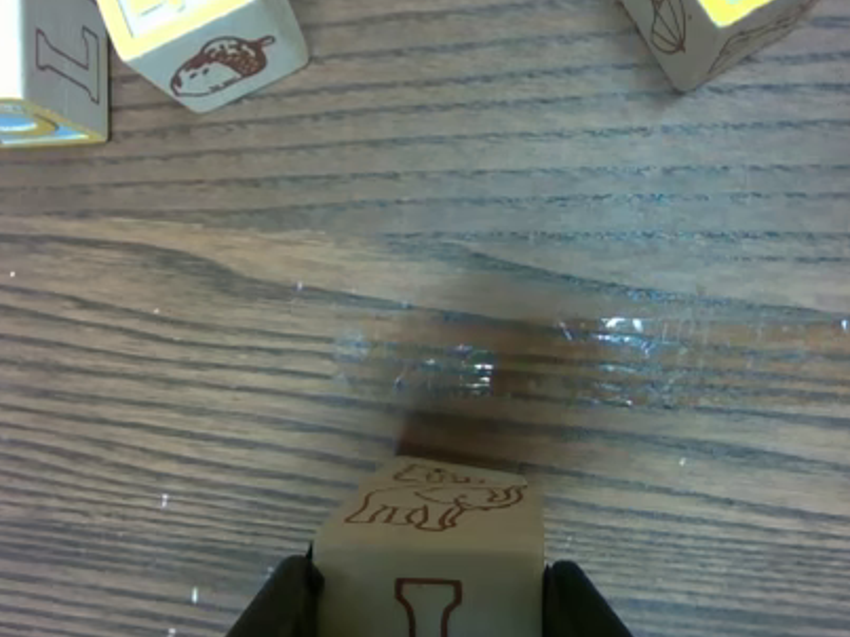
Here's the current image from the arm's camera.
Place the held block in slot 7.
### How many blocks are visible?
There are four blocks.

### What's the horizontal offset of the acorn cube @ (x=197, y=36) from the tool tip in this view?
0.049 meters left

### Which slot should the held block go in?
slot 7

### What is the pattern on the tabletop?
dark wood grain lines

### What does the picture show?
A black gripper holds a pale block above a wood-grain surface, with three more blocks near the top of the view.

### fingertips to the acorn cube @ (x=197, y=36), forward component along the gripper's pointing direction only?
about 0.069 meters

